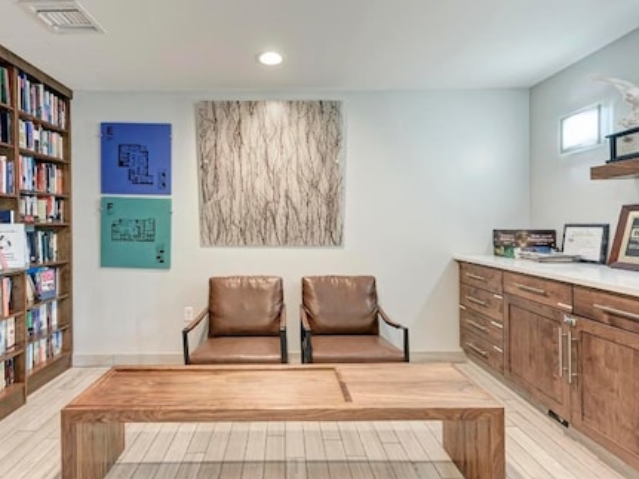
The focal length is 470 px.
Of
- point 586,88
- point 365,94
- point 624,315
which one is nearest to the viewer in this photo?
point 624,315

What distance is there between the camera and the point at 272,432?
112 inches

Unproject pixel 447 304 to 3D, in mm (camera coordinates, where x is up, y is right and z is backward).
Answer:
(-563, 1095, -4225)

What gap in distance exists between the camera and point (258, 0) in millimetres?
2378

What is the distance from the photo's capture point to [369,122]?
4124 mm

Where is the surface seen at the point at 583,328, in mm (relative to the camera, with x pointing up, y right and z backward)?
(-459, 1363, -2596)

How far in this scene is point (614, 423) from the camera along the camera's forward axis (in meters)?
2.39

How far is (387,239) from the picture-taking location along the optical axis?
4.17 metres

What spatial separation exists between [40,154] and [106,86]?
824 mm

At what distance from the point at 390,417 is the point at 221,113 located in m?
2.87

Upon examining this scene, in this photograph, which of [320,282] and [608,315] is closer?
[608,315]

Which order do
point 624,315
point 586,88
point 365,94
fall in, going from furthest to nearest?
1. point 365,94
2. point 586,88
3. point 624,315

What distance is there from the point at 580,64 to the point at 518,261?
4.88 ft

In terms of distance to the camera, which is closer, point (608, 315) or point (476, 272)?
point (608, 315)

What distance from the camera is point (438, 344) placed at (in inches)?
166

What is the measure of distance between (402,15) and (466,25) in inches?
17.1

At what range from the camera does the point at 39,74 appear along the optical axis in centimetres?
331

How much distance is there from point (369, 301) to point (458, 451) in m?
1.51

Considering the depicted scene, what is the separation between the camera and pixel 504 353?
11.3ft

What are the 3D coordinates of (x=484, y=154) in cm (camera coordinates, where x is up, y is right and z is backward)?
(74, 142, -422)

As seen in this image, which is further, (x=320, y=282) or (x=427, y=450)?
(x=320, y=282)

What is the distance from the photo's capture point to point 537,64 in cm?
356

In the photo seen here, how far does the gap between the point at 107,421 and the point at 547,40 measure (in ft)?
10.9
